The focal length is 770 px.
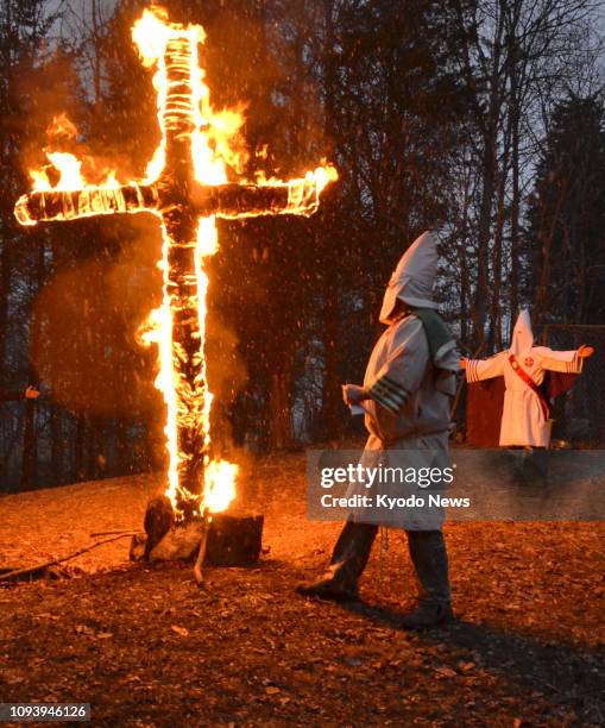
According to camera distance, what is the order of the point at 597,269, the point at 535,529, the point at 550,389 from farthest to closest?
the point at 597,269, the point at 550,389, the point at 535,529

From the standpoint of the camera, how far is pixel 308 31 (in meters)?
17.2

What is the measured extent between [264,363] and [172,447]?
35.8 ft

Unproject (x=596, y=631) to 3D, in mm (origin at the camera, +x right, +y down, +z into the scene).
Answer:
(1786, 1623, 4684)

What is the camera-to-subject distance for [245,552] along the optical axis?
5.92 metres

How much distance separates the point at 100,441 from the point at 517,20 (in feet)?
49.0

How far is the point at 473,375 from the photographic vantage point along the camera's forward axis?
1041cm

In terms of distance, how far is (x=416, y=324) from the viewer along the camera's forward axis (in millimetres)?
4746

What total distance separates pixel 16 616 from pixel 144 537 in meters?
1.75

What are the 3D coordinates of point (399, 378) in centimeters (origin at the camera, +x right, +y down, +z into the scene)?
(58, 9, 461)

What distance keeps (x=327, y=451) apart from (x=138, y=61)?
9.45 meters

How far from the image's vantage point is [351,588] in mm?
5027

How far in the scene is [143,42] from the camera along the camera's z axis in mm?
6113

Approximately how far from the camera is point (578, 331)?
14.2 meters

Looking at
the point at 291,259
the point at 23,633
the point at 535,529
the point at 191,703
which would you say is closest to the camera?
the point at 191,703

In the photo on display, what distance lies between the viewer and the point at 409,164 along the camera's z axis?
17.0 meters

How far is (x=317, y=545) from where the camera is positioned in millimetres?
6797

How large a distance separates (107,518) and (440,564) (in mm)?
5464

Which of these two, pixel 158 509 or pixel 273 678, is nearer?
pixel 273 678

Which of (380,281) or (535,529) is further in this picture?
(380,281)

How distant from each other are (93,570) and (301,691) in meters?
2.98

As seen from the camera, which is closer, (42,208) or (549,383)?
(42,208)

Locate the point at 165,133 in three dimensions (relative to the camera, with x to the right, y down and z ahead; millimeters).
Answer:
(-1073, -1805, 6043)
